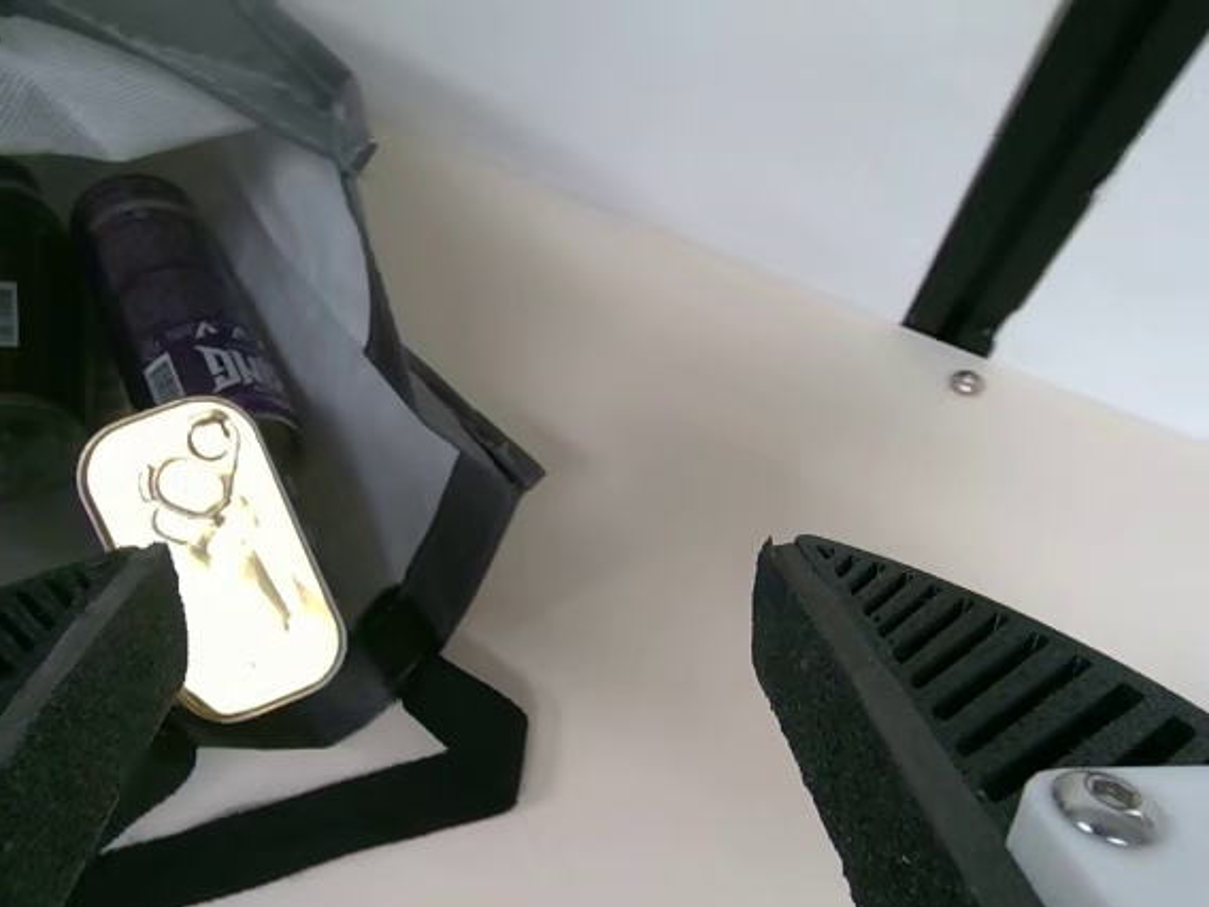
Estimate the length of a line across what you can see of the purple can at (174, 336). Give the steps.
Actual size ~ 5.5 cm
Opposite edges: (118, 361), (247, 304)
Size in pixels = sqrt((247 - 118)**2 + (361 - 304)**2) = 141 px
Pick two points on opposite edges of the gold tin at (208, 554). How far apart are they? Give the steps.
Actual size ~ 10.0 cm
Opposite edges: (146, 412), (276, 706)
Size in pixels = sqrt((276 - 146)**2 + (706 - 412)**2) = 321 px
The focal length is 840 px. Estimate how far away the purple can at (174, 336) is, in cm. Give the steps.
Distance = focal length * actual size / size in pixels = 840 * 5.5 / 141 = 32.8 cm
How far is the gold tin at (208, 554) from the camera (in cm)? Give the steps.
Distance = focal length * actual size / size in pixels = 840 * 10.0 / 321 = 26.2 cm
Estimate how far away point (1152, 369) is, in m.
0.336
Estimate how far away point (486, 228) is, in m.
0.422
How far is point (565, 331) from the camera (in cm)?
38.6
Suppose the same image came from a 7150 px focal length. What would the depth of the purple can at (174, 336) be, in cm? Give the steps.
Distance = focal length * actual size / size in pixels = 7150 * 5.5 / 141 = 278.9 cm
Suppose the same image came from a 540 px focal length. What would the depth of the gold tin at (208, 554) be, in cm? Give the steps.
Distance = focal length * actual size / size in pixels = 540 * 10.0 / 321 = 16.8 cm
